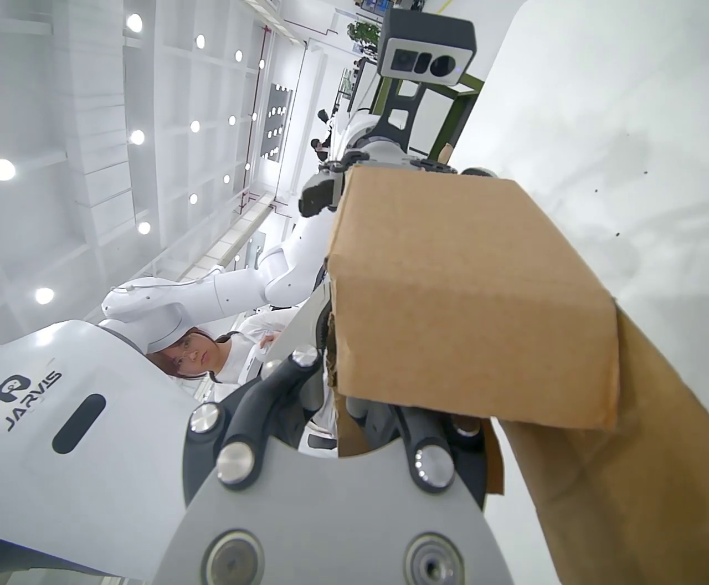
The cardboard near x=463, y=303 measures 7 cm across.
